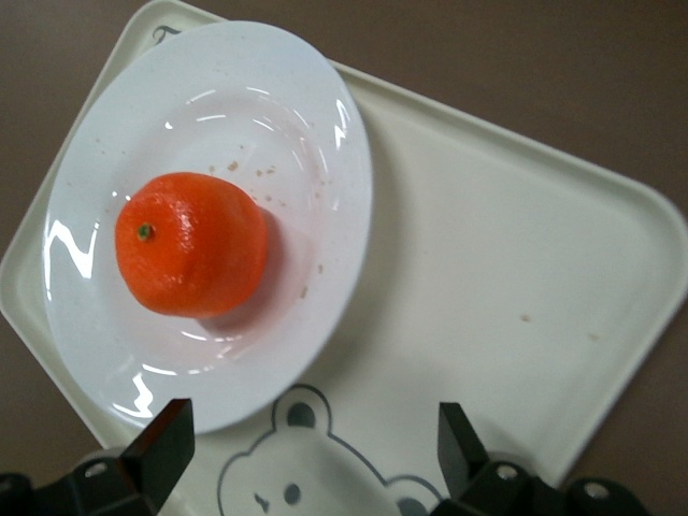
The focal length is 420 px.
(1) Right or left: which way to slide the gripper toward the orange?
Solution: left
(2) With respect to the gripper, is the plate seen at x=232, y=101 located on the left or on the right?
Solution: left
(3) In the left-right direction, how far is the tray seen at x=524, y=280 from the fingers in meters? Count right as positive.
Solution: +0.089
(4) how far do I still have to push forward to be even with the tray
Answer in meters.
Solution: 0.024
(5) how far ahead along the gripper direction is the orange
Answer in meters.
Solution: 0.029
